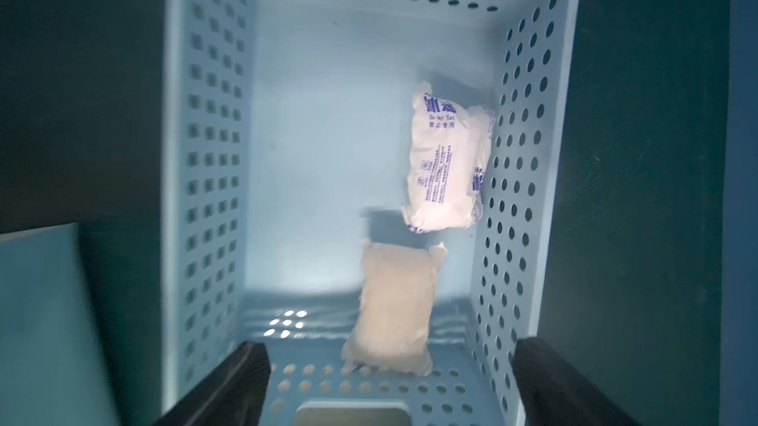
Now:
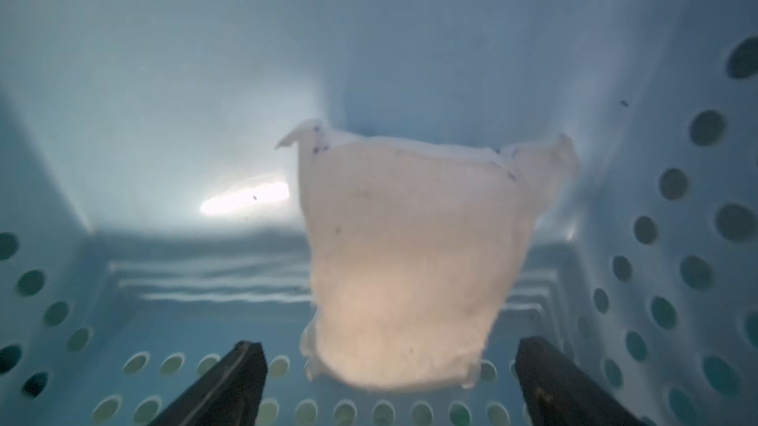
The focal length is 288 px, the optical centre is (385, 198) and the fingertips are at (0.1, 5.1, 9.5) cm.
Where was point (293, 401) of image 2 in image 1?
[337, 383]
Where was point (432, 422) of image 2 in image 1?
[408, 391]
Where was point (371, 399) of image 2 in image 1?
[379, 380]
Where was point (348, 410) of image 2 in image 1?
[366, 386]
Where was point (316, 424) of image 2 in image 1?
[350, 391]
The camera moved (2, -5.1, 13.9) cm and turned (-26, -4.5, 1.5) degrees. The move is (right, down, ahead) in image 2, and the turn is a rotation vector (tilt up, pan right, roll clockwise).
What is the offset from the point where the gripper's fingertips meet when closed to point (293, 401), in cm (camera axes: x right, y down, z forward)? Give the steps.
Match in image 1: (337, 383)
Lens distortion: small
Without the rotation = (337, 383) rotated by (26, 4.5, -1.5) degrees = (368, 232)
Shift in y = 232 − 401 = -169 px
Pixels from centre = 232 − 198 = 34 px
Depth = (focal length × move down − pixels from centre × move ahead) ÷ shift = (288 × (-5.1) − 34 × 13.9) ÷ (-169) = (-1468.8 − 472.6) ÷ (-169) = -1941.4 ÷ (-169) = 11.5 cm
Right of the camera ≈ -3.7 cm
Down from the camera ≈ 7.6 cm
Offset = (right, down, depth) − fingertips = (-3.7, 7.6, 11.5) − (0.1, 5.1, 9.5) = (-3.8, 2.5, 2.0) cm
If I closed now, would that point be between the fingertips? no
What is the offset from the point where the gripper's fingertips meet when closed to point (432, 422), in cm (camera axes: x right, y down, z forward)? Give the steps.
Match in image 1: (408, 391)
Lens distortion: small
Without the rotation = (408, 391) rotated by (26, 4.5, -1.5) degrees = (428, 238)
Shift in y = 238 − 422 = -184 px
Pixels from centre = 238 − 198 = 40 px
Depth = (focal length × move down − pixels from centre × move ahead) ÷ shift = (288 × (-5.1) − 40 × 13.9) ÷ (-184) = (-1468.8 − 556) ÷ (-184) = -2024.8 ÷ (-184) = 11.0 cm
Right of the camera ≈ 1.8 cm
Down from the camera ≈ 8.0 cm
Offset = (right, down, depth) − fingertips = (1.8, 8.0, 11.0) − (0.1, 5.1, 9.5) = (1.7, 2.9, 1.5) cm
If I closed now, would that point be between the fingertips? no
